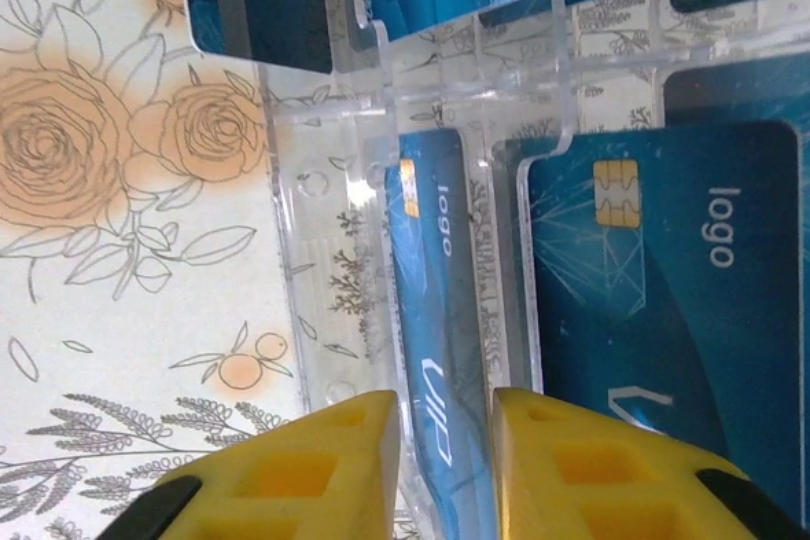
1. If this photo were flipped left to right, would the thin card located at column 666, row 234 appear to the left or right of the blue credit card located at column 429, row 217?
left
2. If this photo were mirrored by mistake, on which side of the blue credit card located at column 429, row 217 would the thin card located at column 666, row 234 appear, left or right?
left
